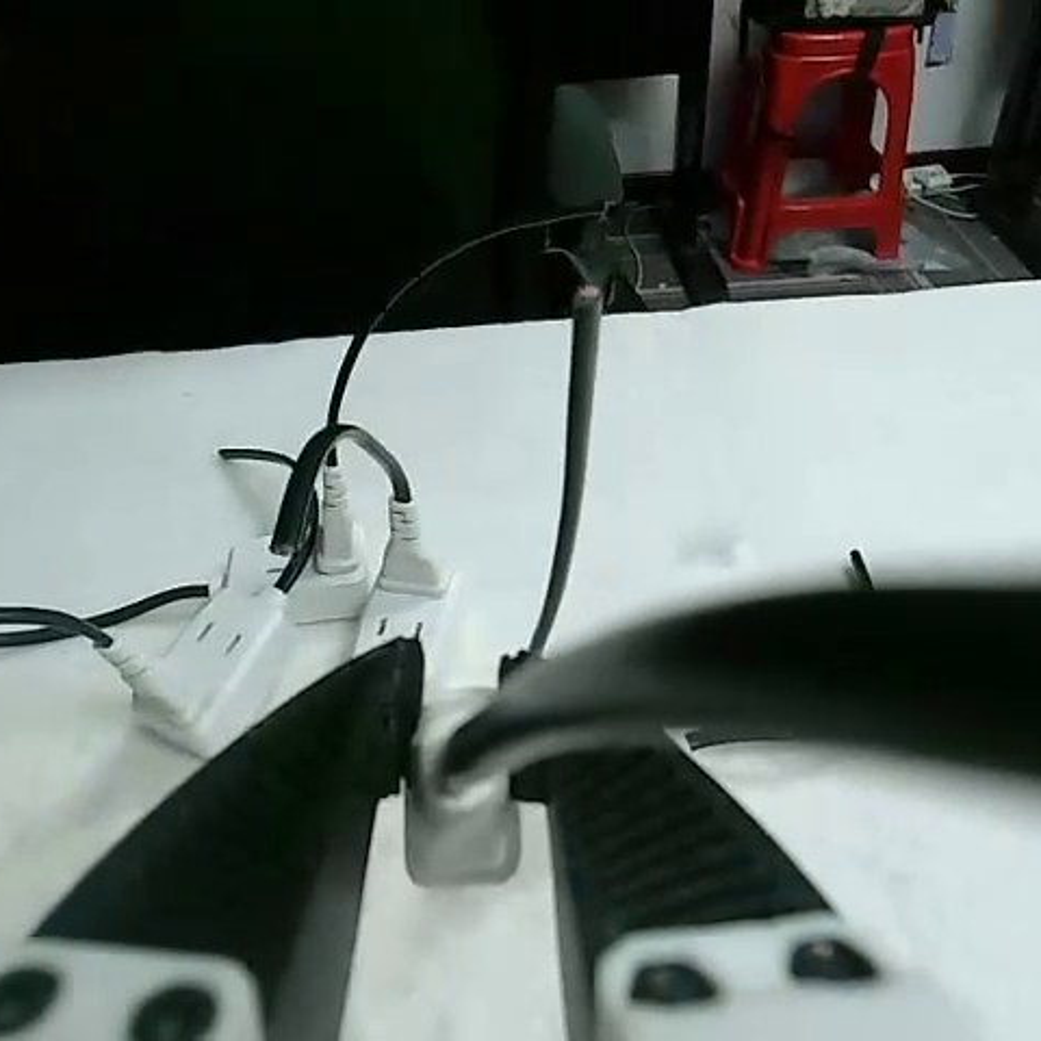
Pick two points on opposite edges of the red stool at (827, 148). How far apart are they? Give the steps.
True size ≈ 26.1 cm
Edge pixels: (727, 148), (905, 148)
Size in the image = 905 - 727 = 178 px
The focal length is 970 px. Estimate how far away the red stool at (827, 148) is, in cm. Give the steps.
Depth = focal length · true size / size in the image = 970 · 26.1 / 178 = 142.2 cm
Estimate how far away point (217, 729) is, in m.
0.29
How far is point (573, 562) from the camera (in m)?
0.36
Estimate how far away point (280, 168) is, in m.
0.53
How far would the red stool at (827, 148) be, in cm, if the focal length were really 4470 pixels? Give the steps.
Depth = focal length · true size / size in the image = 4470 · 26.1 / 178 = 655.4 cm
